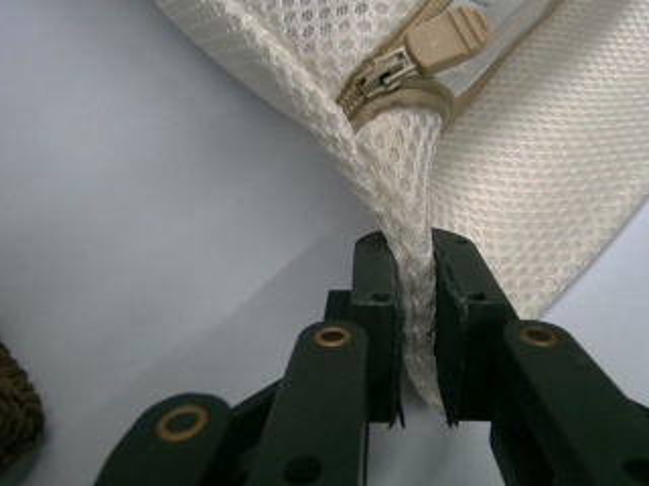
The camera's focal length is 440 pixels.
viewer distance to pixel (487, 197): 11.7 centimeters
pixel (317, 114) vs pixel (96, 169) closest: pixel (317, 114)
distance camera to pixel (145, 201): 12.2 centimeters
